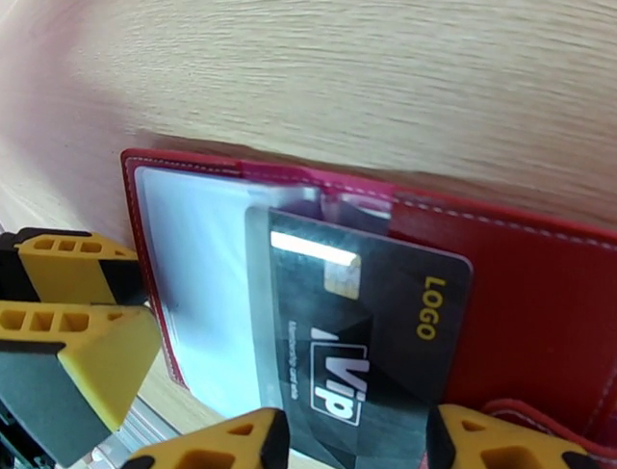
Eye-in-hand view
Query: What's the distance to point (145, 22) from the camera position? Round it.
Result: 11cm.
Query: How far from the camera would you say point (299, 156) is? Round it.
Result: 9cm.
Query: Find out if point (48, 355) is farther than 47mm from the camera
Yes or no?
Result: Yes.
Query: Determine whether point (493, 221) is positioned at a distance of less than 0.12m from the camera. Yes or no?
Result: Yes.
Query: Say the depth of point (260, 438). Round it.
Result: 7cm.
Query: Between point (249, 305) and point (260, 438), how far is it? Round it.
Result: 4cm.
